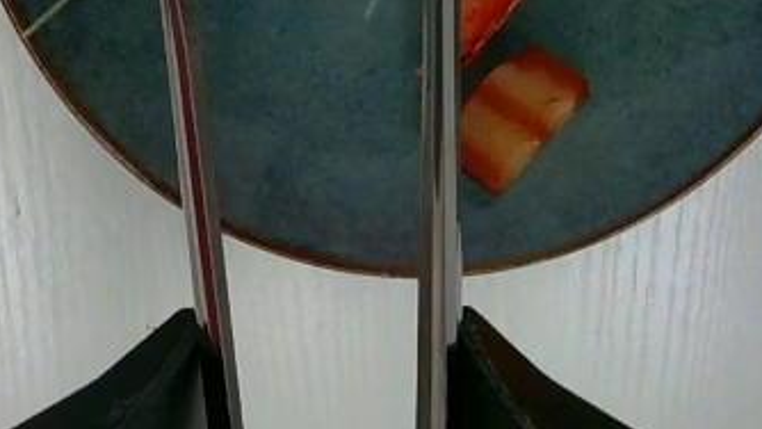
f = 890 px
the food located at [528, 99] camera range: 210 millimetres
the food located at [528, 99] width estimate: 21 millimetres
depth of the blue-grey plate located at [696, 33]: 217 millimetres
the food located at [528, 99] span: 34 millimetres
